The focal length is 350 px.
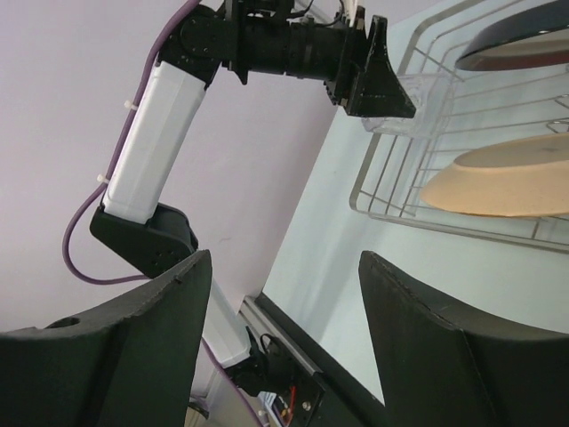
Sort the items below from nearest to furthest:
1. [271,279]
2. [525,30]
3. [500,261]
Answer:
[525,30]
[500,261]
[271,279]

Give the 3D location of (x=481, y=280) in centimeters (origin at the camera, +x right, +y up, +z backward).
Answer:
(23.9, -8.6, -41.2)

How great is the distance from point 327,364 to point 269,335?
0.180 meters

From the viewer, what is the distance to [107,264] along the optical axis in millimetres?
757

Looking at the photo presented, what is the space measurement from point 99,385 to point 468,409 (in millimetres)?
68

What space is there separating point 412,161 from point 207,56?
0.390 m

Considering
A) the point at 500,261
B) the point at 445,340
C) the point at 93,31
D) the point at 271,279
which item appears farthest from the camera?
the point at 271,279

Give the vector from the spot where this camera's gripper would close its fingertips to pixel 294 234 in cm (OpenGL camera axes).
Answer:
(2.6, -4.2, -68.6)

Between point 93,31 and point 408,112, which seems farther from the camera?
point 93,31

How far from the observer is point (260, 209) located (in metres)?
0.895

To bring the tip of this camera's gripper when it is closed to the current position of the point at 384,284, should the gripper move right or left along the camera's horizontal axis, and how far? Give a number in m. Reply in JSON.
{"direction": "right", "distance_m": 0.033}

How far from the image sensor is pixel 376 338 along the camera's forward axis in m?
0.121

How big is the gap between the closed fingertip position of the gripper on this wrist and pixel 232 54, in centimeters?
26.0

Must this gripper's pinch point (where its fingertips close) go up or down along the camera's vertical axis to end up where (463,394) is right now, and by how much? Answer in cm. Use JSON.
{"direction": "down", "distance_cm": 1.7}

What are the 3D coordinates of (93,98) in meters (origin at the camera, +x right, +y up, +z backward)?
(-0.384, 0.225, -0.699)

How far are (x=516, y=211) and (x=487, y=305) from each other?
0.676 ft

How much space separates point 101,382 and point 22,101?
0.782 meters

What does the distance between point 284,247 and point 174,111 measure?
0.541 meters

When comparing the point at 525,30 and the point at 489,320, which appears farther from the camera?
the point at 525,30

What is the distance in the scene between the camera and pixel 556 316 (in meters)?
0.335

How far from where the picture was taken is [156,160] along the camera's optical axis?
0.377 meters

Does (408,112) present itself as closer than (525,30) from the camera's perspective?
No

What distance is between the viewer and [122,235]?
388mm

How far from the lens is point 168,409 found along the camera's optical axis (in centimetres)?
9.5

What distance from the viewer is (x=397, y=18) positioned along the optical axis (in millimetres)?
740

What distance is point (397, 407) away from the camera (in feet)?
0.320

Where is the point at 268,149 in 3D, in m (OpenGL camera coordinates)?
(-0.041, 0.153, -0.875)
